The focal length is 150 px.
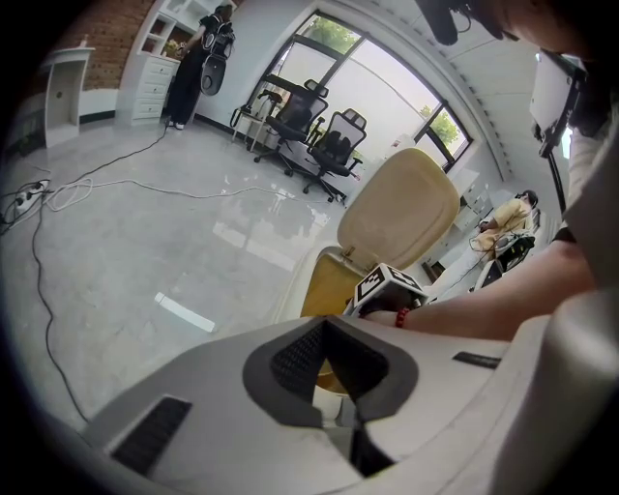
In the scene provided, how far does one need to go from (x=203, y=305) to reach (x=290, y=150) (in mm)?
1842

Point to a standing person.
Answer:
[185,85]

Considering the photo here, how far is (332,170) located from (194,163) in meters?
1.236

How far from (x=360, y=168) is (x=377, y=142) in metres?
0.498

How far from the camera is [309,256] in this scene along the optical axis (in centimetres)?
23.2

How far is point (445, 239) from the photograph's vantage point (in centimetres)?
207.0

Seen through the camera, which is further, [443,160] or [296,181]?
[443,160]

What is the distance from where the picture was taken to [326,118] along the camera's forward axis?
5.629ft

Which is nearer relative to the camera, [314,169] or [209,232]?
[209,232]

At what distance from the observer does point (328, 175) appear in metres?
2.008

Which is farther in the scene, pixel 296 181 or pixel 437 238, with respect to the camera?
pixel 296 181

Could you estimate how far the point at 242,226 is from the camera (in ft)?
2.283

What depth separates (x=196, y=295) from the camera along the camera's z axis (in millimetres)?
379

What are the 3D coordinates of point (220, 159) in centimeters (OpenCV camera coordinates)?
(-85.6, -73.0, 101.7)

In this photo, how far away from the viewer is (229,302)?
0.435 metres

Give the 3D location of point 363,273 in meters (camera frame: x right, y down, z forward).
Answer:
(0.095, 0.065, 0.303)

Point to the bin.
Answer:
(324,285)

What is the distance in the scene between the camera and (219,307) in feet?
1.316

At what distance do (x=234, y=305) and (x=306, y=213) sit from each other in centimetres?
91.2
